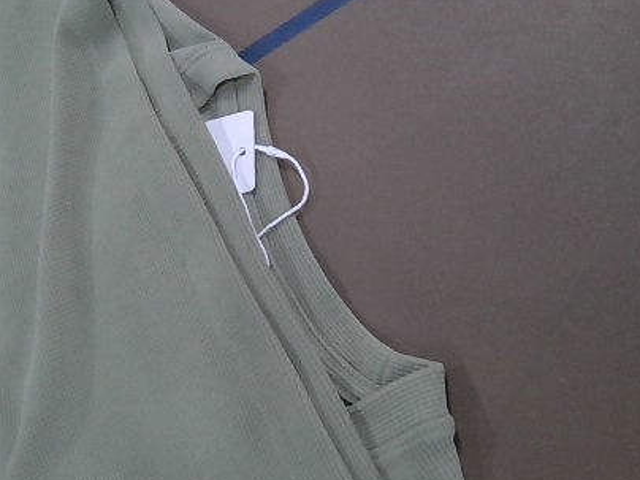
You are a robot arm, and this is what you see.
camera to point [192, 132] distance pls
34.4 cm or so.

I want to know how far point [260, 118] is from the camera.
About 33.5 cm.

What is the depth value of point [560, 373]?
Point [560, 373] sits about 25.6 cm away.

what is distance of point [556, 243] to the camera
I'd estimate 26.9 cm.

